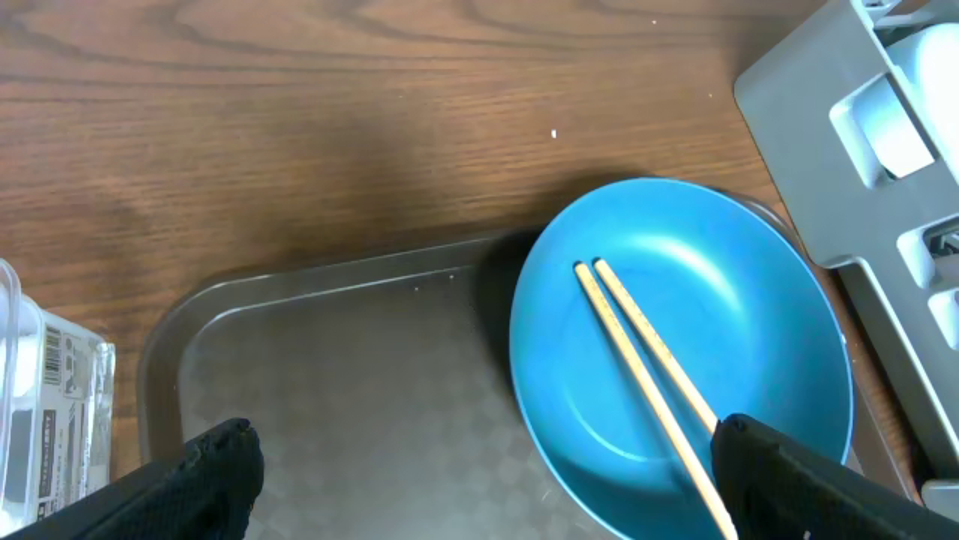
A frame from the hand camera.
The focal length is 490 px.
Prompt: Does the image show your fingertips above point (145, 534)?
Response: Yes.

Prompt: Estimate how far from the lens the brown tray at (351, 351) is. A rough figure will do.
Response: Close to 27 centimeters.

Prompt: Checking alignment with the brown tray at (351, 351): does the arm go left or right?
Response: For the brown tray at (351, 351), it's left.

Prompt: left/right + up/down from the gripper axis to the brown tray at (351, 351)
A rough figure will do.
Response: The gripper should go 7 centimeters to the left and 8 centimeters down.

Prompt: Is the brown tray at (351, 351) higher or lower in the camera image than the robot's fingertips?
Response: The brown tray at (351, 351) is higher in the camera image.

